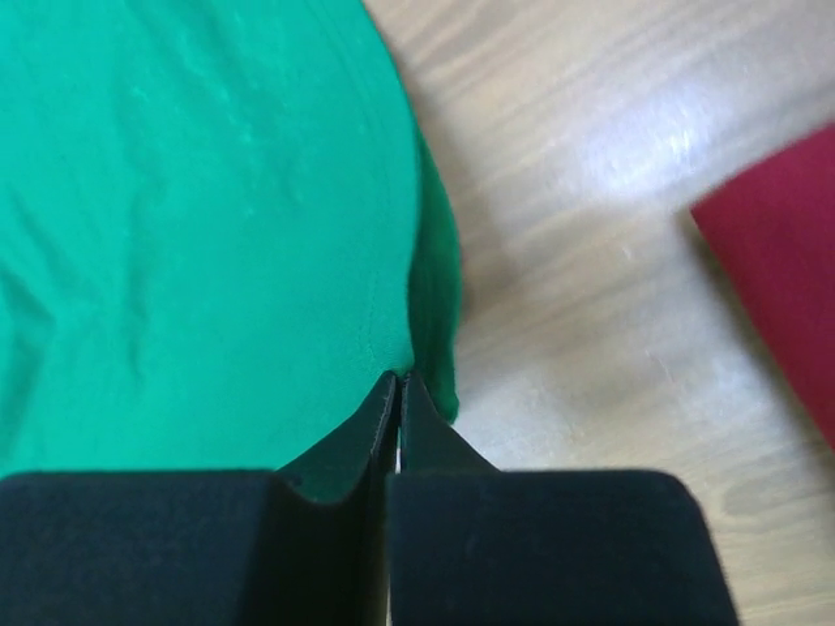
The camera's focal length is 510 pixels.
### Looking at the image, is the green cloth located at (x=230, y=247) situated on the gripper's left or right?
left

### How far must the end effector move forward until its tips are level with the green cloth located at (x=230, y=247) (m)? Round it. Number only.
0.10

